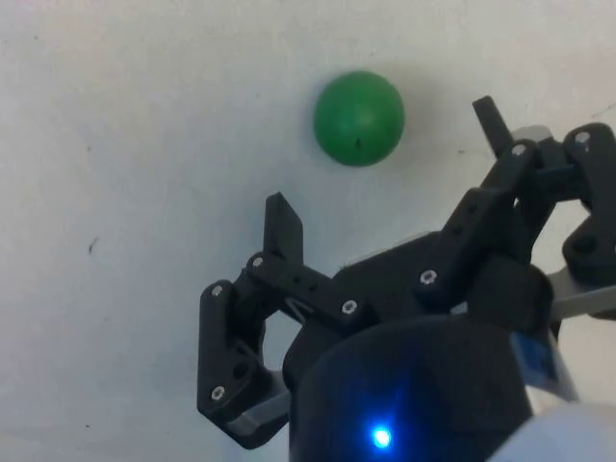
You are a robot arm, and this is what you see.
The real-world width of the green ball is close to 41 mm.
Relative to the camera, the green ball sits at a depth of 260 mm.
